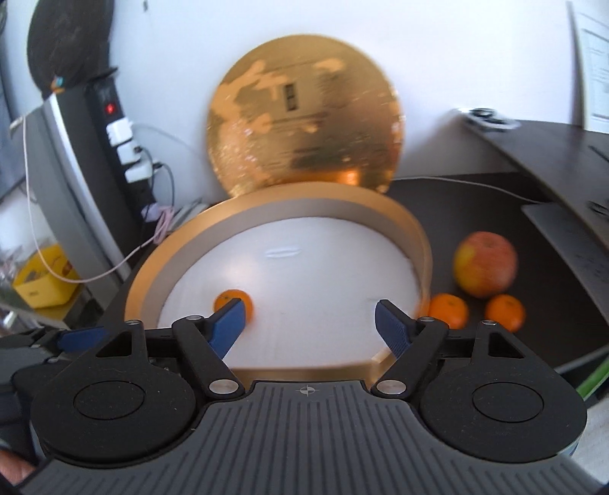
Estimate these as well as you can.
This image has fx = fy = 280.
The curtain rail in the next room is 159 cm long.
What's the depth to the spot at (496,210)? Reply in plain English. Its depth is about 445 millimetres.
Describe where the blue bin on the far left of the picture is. The bin there is yellow, not blue; it's on the far left, behind the cable.
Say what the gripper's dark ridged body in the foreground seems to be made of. Dark grey plastic
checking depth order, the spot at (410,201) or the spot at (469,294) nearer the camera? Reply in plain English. The nearer one is the spot at (469,294).
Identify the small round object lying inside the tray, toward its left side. It is a small orange fruit that looks like a mandarin.
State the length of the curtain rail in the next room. 159 cm
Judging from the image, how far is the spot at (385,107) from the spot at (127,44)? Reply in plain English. 600 millimetres
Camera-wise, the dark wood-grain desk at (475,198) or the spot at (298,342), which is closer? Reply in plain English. That would be the spot at (298,342).
